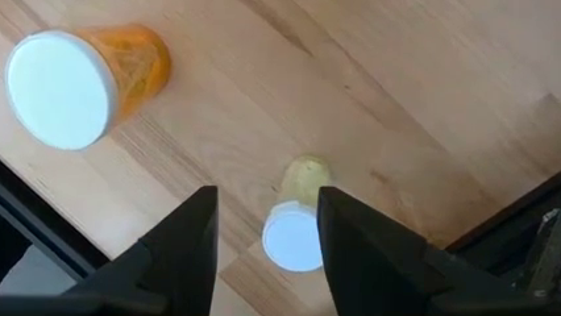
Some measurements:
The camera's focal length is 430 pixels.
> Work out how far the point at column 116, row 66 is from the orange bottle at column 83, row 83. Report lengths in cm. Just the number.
1.4
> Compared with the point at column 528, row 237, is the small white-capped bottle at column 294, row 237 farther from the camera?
No
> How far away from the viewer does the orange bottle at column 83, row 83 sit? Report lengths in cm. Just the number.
14.1
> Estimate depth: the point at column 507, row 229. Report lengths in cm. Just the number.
20.5
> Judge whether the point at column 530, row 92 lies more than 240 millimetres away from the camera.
No
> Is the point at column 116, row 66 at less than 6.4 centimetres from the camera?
No
